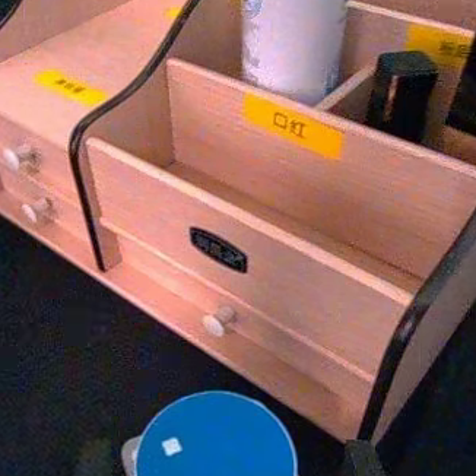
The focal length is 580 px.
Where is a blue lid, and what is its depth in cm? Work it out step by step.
Pixel: (215, 457)
Opposite edges: (137, 467), (295, 467)
Apparent span = 295 − 137 = 158 px
Real span ≈ 5.1 cm
Depth = focal length × real span / apparent span = 580 × 5.1 / 158 = 18.7 cm
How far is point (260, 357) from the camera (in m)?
0.27
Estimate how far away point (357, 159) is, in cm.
23.6
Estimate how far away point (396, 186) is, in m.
0.23
